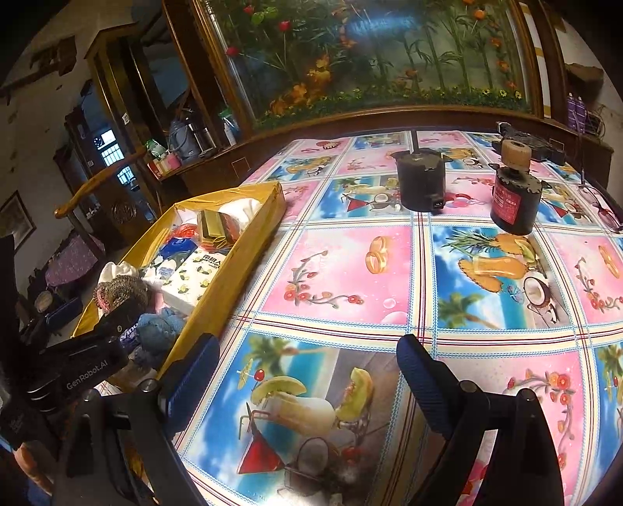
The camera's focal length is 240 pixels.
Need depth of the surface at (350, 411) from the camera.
Approx. 127 mm.
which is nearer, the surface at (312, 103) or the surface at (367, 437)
The surface at (367, 437).
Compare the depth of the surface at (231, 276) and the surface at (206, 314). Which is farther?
The surface at (231, 276).
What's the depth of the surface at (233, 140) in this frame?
Approx. 1406 mm.
